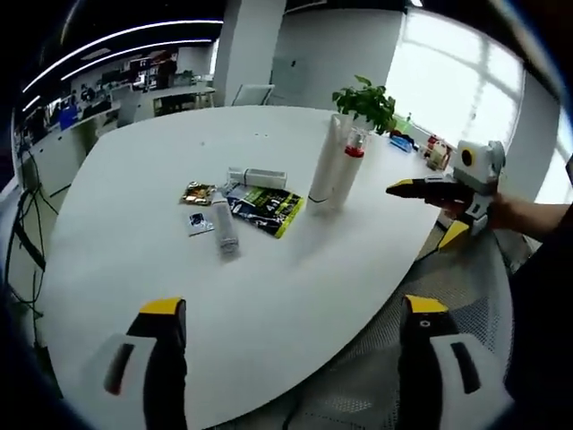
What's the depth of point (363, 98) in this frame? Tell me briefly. The z-distance from the camera to point (363, 98) is 785 mm.
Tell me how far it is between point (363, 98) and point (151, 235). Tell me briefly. The distance separating point (363, 98) and point (151, 235) is roughly 1020 mm.
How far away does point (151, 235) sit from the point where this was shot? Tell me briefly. From the viewpoint of this photo, point (151, 235) is 246 mm away.
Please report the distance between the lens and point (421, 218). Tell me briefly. From where the picture was taken, point (421, 218) is about 431 mm away.
